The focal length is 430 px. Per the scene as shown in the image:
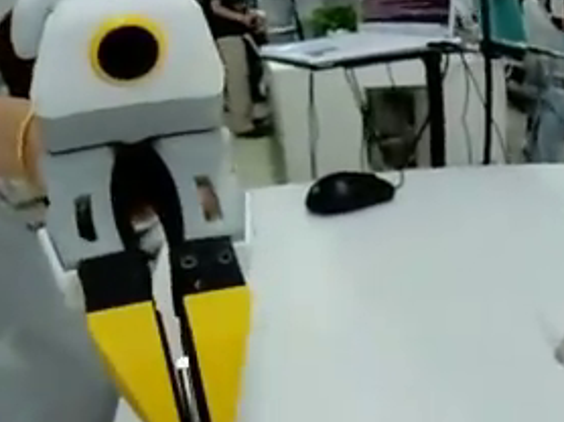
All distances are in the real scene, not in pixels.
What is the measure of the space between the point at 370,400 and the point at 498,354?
0.353ft

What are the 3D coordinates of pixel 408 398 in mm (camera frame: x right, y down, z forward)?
(85, 114, 249)

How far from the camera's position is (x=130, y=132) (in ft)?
0.55

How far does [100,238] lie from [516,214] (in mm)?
475

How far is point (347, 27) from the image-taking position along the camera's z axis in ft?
10.14

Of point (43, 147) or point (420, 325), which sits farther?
point (420, 325)

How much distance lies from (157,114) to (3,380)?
191mm

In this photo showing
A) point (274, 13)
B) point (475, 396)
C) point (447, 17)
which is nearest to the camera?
point (475, 396)

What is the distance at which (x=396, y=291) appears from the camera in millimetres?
352

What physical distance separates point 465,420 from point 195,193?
0.685ft

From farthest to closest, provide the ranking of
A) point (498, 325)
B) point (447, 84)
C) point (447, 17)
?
point (447, 84)
point (447, 17)
point (498, 325)

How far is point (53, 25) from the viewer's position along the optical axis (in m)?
0.13

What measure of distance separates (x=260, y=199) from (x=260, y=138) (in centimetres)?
324.6

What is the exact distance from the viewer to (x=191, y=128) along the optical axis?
17.7 cm

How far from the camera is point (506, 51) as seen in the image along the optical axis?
1.61 meters

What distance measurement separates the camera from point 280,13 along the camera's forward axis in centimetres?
503.0

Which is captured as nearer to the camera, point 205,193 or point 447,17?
point 205,193

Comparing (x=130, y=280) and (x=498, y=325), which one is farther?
(x=498, y=325)

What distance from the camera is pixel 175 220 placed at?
0.519 ft

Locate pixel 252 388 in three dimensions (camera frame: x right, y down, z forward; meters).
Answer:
(-0.018, 0.118, 0.269)

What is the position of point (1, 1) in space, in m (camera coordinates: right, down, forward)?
(-2.403, -2.156, 3.050)

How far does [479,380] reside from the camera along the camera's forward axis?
25.4 cm

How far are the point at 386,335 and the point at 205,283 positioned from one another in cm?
21.2
